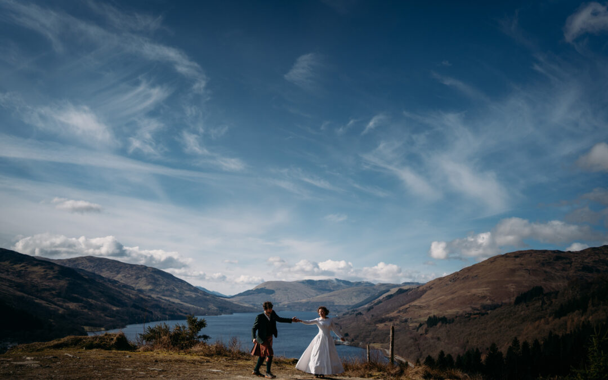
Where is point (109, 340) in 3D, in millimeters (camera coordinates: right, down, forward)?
(-9188, 7127, 15461)

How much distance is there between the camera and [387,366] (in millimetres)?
15234

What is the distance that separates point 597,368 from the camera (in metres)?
12.1

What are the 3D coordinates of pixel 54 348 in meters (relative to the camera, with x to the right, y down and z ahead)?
(-10.42, 6.64, 13.70)

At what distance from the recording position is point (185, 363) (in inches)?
499

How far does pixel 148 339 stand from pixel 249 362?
6.25m

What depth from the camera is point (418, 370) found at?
1553 cm

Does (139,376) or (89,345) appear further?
(89,345)

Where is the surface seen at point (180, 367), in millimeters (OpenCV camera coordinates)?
(-4457, 6396, 11805)

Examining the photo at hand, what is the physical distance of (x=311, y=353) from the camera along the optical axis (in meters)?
12.2

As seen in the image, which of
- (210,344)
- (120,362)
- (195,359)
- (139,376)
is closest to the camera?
(139,376)

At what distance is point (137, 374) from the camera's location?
985 centimetres

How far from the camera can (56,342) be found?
14234 mm

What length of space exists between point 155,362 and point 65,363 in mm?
2907

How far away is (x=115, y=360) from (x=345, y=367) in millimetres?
9737

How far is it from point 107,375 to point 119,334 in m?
8.07

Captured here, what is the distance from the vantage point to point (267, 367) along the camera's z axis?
1109 cm

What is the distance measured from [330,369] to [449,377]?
31.5 ft

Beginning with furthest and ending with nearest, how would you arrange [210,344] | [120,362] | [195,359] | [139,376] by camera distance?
[210,344]
[195,359]
[120,362]
[139,376]

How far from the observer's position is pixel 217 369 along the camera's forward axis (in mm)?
12125

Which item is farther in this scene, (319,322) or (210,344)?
(210,344)

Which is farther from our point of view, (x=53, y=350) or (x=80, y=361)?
(x=53, y=350)

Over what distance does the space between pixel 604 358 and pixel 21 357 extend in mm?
20663
